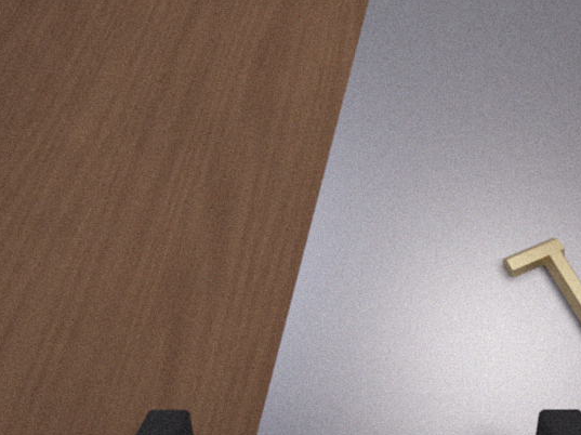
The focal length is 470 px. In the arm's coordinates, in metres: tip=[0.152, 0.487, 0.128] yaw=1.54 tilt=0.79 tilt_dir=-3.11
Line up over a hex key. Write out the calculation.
Hex key: pixel (577, 301)
Spot straight below the gripper: (370, 430)
Error right in the picture ~ 0.065 m
Error up in the picture ~ 0.037 m
Picture right, in the arm's axes = (cos(yaw), sin(yaw)) = (cos(1.54), sin(1.54)) = (0.031, 1.000)
Picture up, in the arm's axes = (-sin(yaw), cos(yaw)) = (-1.000, 0.031)
Move = error right * picture right + error up * picture up = 0.065 * (0.031, 1.000) + 0.037 * (-1.000, 0.031) = (-0.035, 0.066) m
Goal = tip + move = (0.152, 0.487) + (-0.035, 0.066) = (0.117, 0.553) m
Distance to move = sqrt((-0.035)**2 + 0.066**2) = 0.075 m
Lined up before moving (within 0.02 m)? 0.075 >= 0.02, so no
